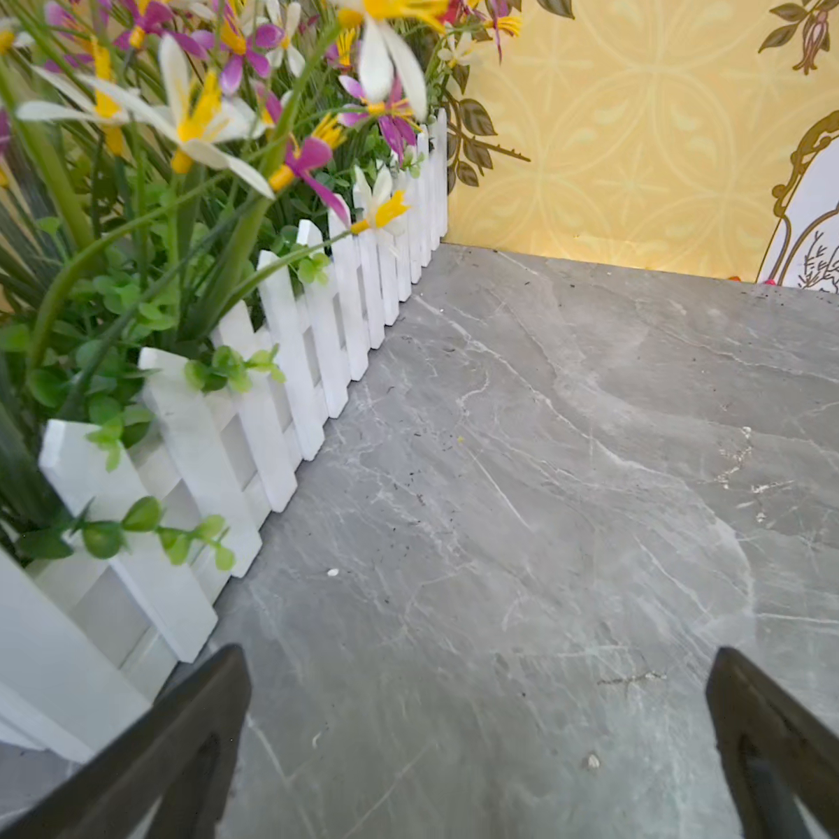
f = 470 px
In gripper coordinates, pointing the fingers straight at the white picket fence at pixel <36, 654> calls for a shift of 11.7 centimeters left and 2.4 centimeters down.
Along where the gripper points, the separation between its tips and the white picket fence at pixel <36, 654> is 2.3 centimeters.
